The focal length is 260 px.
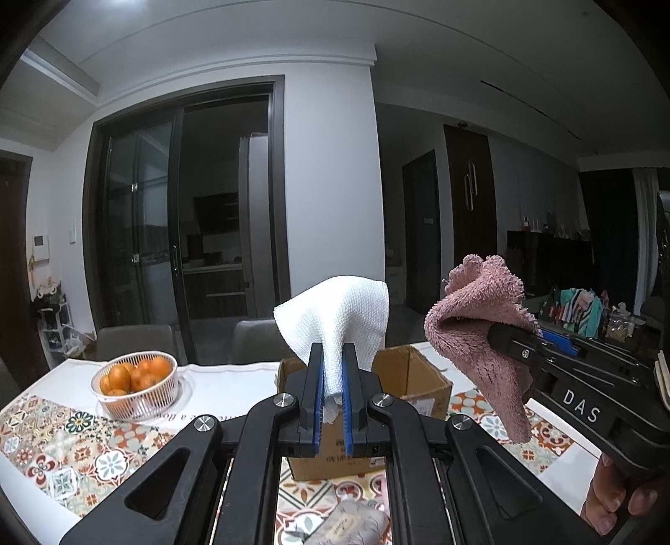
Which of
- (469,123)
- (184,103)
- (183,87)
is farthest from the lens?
(469,123)

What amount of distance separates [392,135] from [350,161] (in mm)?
1918

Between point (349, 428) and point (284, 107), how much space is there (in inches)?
67.12

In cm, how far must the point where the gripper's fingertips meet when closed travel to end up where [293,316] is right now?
3.1

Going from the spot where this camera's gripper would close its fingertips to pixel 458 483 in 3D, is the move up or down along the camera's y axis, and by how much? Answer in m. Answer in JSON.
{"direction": "down", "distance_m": 0.017}

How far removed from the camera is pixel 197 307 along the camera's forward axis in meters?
2.54

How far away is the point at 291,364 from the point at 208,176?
257.0 centimetres

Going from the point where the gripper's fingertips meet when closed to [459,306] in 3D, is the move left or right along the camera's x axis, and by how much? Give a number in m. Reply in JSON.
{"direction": "right", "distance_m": 0.076}

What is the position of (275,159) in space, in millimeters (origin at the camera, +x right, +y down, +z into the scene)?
(-331, -734, 1361)

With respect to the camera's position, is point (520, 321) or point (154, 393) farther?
point (154, 393)

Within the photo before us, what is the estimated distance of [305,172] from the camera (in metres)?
1.40

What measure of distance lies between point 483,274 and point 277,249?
4.589ft

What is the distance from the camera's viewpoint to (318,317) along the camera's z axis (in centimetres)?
13.9

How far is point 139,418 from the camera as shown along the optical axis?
398 millimetres

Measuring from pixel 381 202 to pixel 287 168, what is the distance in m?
0.60

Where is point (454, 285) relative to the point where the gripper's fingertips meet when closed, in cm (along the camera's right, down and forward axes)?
(7.7, -3.5, 1.7)

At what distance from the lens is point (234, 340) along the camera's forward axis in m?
0.74

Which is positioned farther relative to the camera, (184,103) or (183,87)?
(184,103)

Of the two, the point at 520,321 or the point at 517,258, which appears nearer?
the point at 520,321

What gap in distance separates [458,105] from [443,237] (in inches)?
59.24

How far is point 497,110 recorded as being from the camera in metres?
2.03

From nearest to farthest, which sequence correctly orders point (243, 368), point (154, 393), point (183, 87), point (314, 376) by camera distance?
point (314, 376) < point (154, 393) < point (243, 368) < point (183, 87)

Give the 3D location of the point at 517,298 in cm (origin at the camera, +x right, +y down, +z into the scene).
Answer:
(10.9, 0.8, 12.3)

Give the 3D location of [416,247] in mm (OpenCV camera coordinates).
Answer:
(1159, -521, 3408)

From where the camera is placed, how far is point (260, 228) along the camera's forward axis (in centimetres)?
155.9

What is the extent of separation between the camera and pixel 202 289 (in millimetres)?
2542

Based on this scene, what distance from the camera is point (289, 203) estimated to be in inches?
55.68
